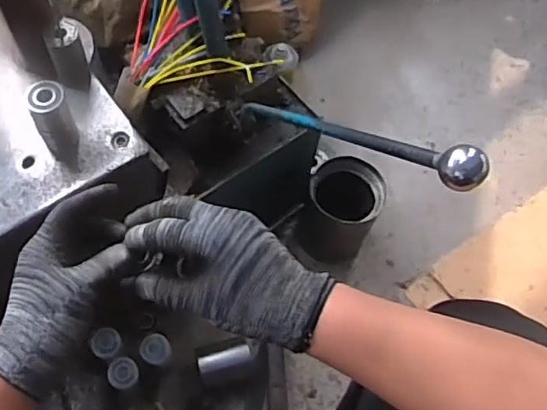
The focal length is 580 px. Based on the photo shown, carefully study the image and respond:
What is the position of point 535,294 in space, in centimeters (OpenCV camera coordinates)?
(39.9, 13.9, 96.6)

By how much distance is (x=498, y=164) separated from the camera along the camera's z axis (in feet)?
3.864

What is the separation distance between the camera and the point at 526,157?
1165 mm

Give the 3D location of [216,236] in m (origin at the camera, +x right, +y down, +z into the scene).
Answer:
(-0.044, 0.023, 0.420)

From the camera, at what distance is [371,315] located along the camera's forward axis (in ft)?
1.403

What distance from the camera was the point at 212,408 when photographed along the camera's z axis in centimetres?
88.9

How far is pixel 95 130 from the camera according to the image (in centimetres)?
63.7

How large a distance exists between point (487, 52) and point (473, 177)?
103.4cm

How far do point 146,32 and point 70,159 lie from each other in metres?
0.235

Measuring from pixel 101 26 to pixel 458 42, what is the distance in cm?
83.1

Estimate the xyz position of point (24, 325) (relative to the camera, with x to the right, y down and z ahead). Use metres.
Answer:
(-0.184, 0.089, 0.410)

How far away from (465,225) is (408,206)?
4.07 inches

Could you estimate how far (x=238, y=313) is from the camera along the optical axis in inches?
16.70

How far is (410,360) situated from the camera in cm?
42.1

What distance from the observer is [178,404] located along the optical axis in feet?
3.037

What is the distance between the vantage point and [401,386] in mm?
424
